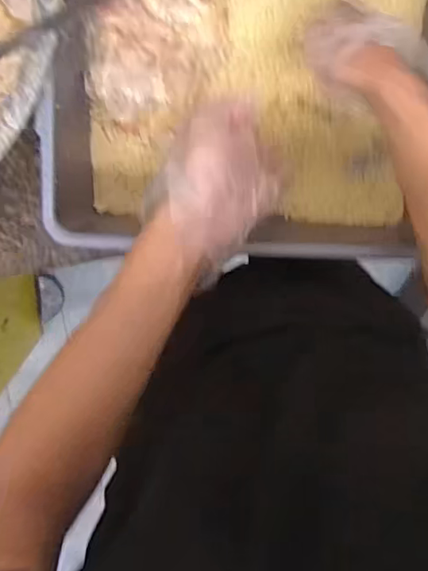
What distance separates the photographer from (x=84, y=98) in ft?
1.741

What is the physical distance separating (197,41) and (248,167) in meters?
0.196

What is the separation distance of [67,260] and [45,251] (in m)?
0.026

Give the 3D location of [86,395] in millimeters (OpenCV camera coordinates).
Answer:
(-90, 77, 388)

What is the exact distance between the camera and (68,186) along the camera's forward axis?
0.552m

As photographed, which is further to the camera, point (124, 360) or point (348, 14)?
point (348, 14)

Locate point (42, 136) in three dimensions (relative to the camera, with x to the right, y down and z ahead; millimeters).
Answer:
(-148, -130, 465)

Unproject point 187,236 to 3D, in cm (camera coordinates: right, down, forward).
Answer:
(-1.8, -3.6, 38.2)

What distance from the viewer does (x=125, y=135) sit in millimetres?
548

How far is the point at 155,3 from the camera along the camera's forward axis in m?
0.496

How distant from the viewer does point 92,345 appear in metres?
0.387

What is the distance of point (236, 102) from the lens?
40.9 cm

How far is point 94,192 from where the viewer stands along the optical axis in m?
0.580

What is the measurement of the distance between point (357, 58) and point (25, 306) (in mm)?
1136

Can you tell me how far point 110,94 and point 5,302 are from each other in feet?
2.609

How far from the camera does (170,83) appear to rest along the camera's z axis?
512 mm

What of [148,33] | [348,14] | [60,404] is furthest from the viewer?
[148,33]

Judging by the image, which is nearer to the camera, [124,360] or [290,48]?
[124,360]

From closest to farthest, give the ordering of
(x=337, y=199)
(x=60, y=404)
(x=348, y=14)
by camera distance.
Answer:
(x=60, y=404) < (x=348, y=14) < (x=337, y=199)

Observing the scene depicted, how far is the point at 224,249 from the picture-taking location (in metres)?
0.395

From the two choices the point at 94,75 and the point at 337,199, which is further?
the point at 337,199

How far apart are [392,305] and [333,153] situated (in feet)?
0.575

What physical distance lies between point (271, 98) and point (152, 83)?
0.119 m
